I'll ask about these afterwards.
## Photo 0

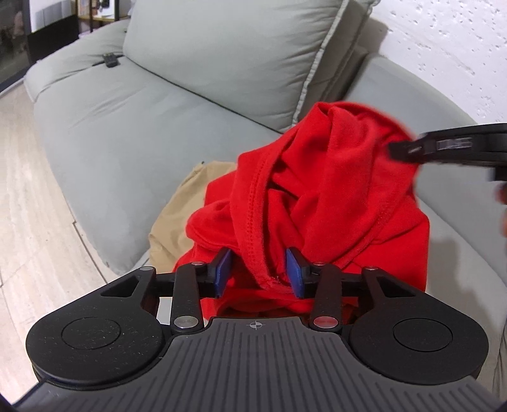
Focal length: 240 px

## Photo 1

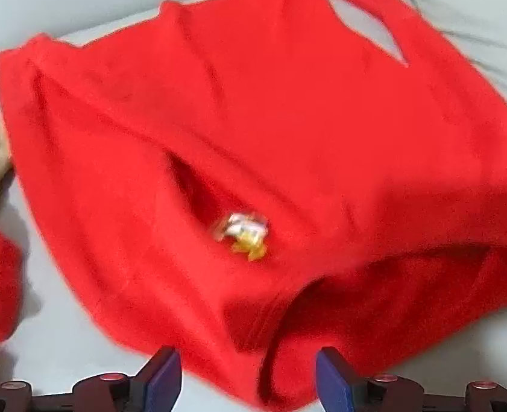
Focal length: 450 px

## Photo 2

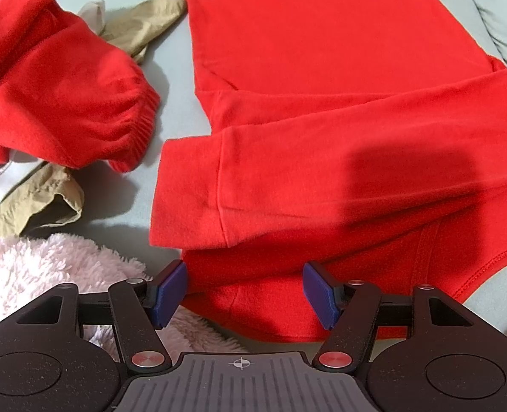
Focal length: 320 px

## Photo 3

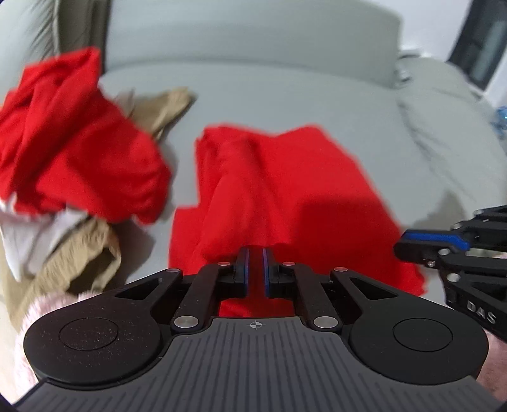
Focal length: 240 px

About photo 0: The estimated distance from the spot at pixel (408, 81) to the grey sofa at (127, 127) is 76.9 cm.
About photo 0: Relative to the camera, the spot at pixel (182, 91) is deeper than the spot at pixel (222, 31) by 11.7 cm.
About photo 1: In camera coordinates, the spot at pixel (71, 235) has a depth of 26.5 cm.
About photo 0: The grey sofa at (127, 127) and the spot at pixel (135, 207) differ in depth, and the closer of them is the spot at pixel (135, 207).
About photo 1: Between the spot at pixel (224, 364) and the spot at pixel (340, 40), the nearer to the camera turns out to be the spot at pixel (224, 364).
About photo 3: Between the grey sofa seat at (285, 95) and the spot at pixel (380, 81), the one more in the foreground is the grey sofa seat at (285, 95).
